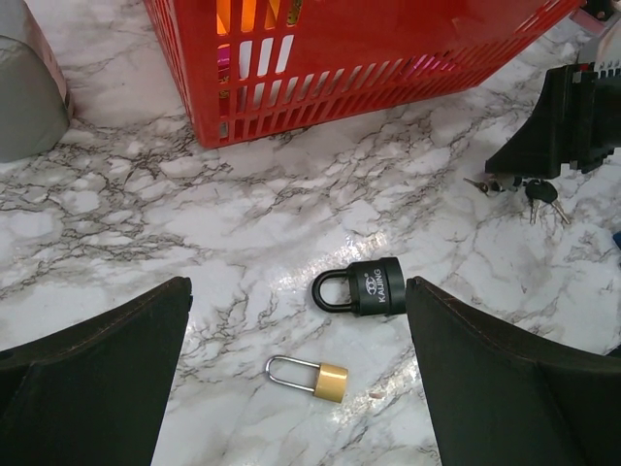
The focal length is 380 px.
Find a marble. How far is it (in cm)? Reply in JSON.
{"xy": [128, 208], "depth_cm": 34.8}
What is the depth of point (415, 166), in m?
0.45
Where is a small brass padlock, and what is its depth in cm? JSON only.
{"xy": [331, 383], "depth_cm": 33.3}
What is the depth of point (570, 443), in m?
0.06
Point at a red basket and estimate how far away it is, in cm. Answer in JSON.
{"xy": [363, 55], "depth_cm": 31.5}
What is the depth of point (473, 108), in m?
0.51
